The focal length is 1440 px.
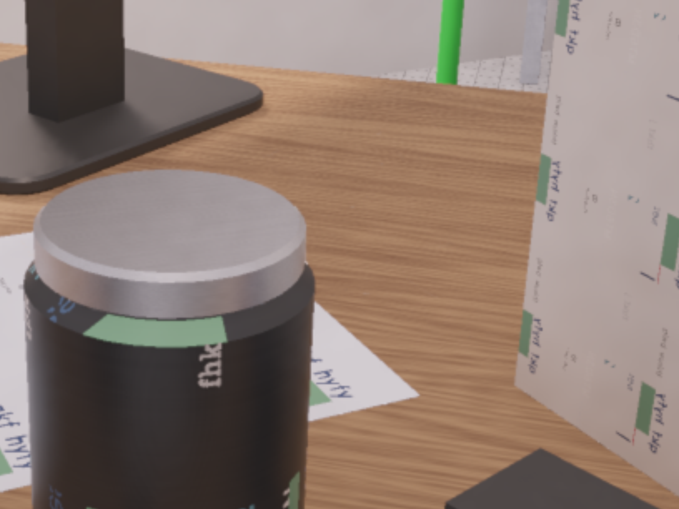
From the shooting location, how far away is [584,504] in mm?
431

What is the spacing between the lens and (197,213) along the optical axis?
0.431 m

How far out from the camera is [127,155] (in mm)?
789

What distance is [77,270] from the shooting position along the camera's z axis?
1.303 ft

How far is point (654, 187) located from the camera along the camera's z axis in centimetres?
49.9

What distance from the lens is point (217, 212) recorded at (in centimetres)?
43.2

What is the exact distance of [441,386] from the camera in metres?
0.583

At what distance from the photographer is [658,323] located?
0.511 metres

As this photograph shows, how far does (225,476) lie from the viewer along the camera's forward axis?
419 millimetres
